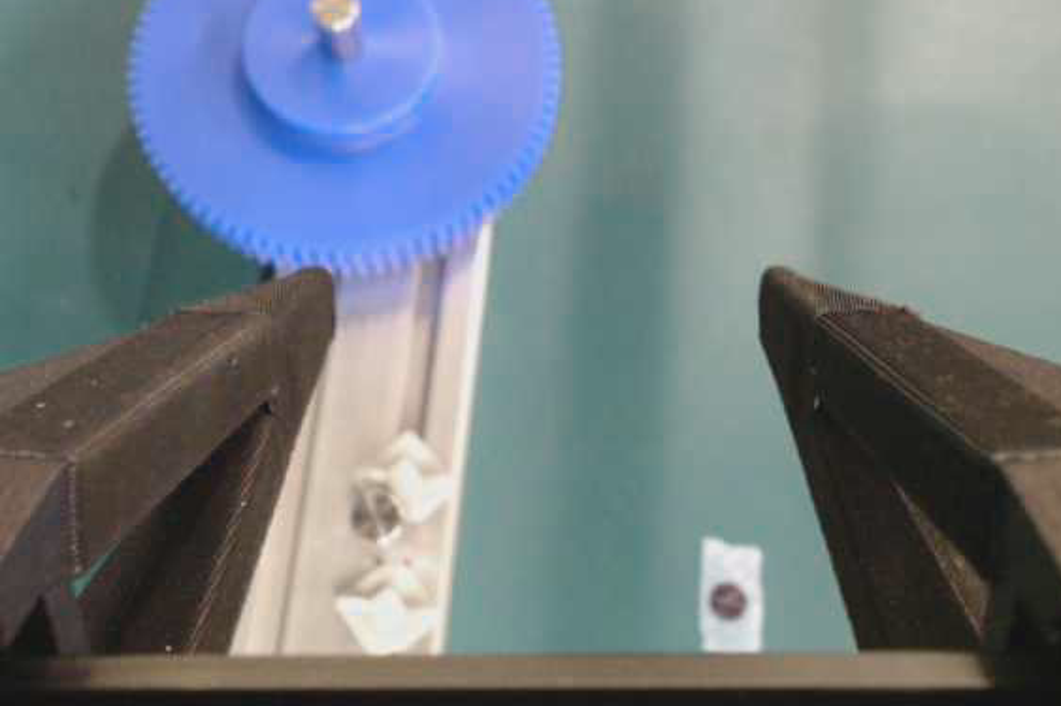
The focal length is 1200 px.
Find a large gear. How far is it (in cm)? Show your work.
Pixel: (353, 164)
Opposite edges: (130, 55), (557, 106)
Span in pixels = √((557 - 130)² + (106 - 55)²) = 430 px
Real span ≈ 12.5 cm
Depth = focal length × real span / span in pixels = 1200 × 12.5 / 430 = 34.9 cm
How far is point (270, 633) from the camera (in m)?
0.331
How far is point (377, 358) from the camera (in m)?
0.358
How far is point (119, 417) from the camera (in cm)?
10.4
